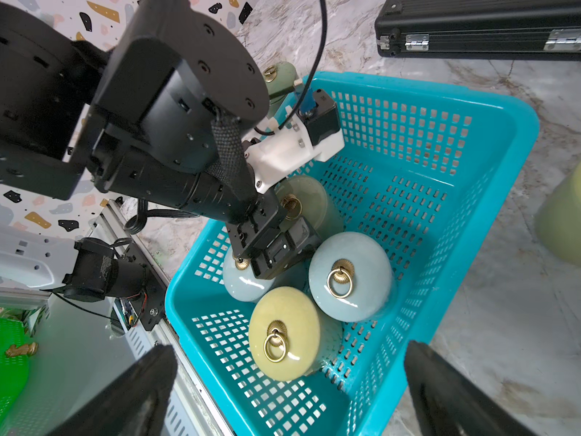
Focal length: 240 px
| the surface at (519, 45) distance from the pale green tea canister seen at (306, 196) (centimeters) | 31.7 |
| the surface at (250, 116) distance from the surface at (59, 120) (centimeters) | 9.6 |
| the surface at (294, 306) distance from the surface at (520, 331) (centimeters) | 21.7 |
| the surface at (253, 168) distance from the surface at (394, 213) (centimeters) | 20.1 |
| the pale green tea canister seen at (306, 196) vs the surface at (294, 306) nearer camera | surface at (294, 306) |
